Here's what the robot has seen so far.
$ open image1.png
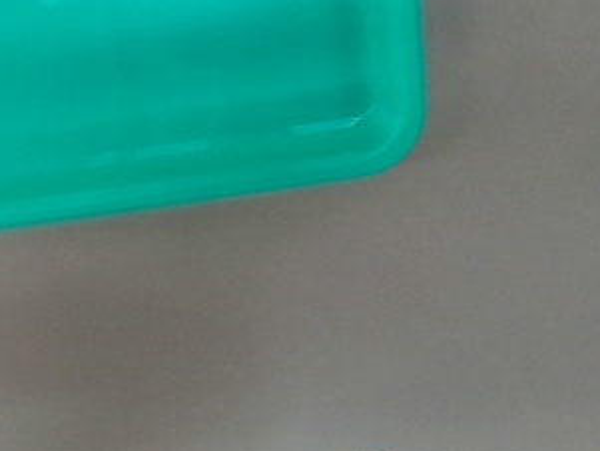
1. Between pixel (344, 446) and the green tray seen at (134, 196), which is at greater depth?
Pixel (344, 446).
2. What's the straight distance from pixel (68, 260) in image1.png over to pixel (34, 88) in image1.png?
Roughly 11.7 cm.
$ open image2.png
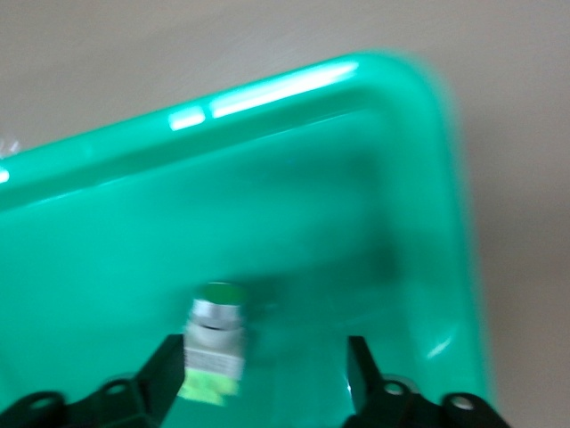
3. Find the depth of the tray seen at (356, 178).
Roughly 18.6 cm.
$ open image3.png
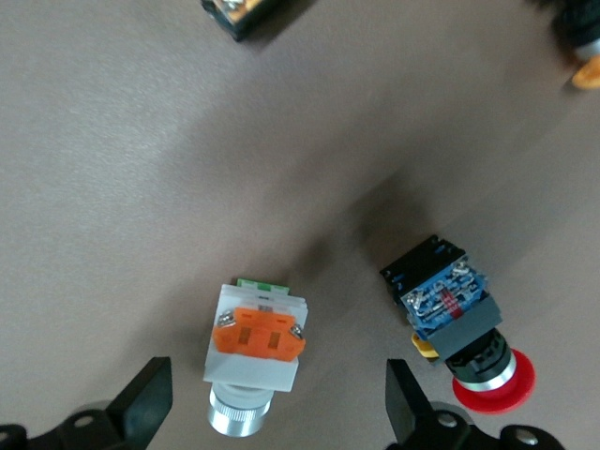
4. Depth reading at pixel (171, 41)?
Roughly 13.9 cm.
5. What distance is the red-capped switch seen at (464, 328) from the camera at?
Roughly 15.5 cm.
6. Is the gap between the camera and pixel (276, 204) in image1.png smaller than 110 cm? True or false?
True.
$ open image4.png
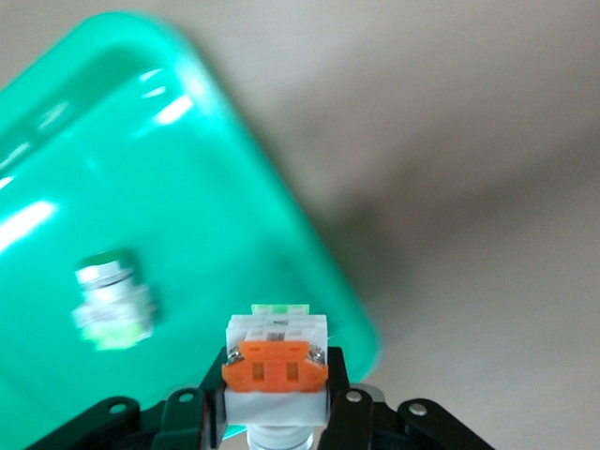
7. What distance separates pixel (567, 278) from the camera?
Roughly 24.3 cm.
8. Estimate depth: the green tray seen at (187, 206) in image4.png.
Roughly 23.4 cm.
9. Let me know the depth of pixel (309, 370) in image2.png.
Roughly 22.1 cm.
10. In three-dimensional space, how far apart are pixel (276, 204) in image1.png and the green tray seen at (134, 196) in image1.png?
Roughly 9.2 cm.
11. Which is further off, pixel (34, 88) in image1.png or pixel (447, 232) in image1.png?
Pixel (447, 232) in image1.png.
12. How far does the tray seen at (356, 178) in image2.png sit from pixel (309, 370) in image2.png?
Roughly 12.6 cm.
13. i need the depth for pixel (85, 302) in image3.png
Roughly 15.9 cm.
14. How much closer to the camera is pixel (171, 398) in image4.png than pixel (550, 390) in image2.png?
10.7 cm.
